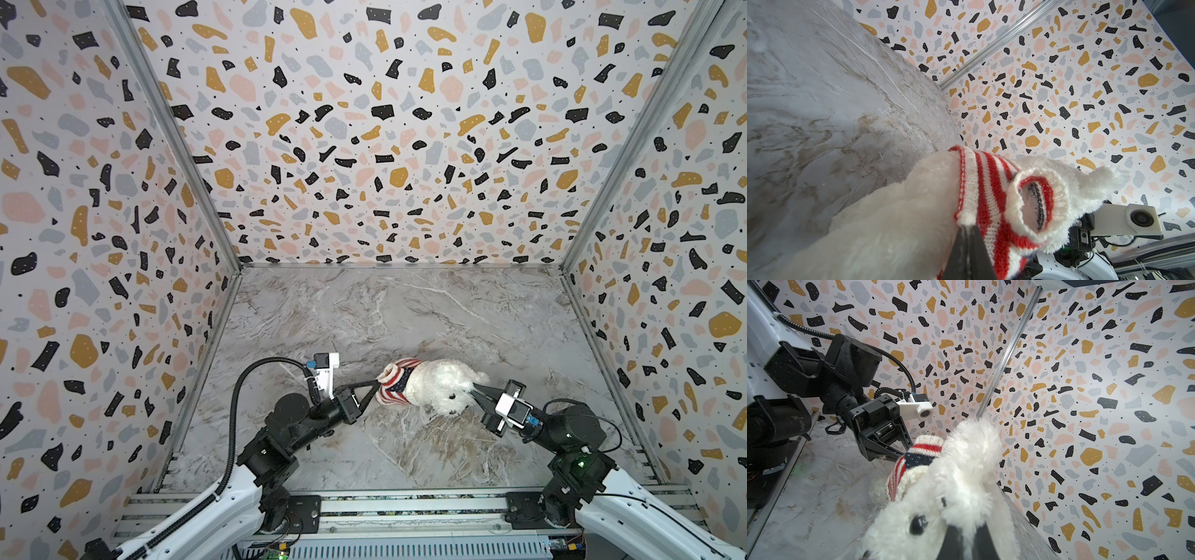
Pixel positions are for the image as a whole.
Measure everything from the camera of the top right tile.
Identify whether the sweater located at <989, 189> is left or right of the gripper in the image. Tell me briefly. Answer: Relative to the end effector, the sweater located at <989, 189> falls on the right.
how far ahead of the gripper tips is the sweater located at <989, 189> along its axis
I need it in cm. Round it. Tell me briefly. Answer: The axial distance from the jaws to the sweater located at <989, 189> is 2 centimetres.
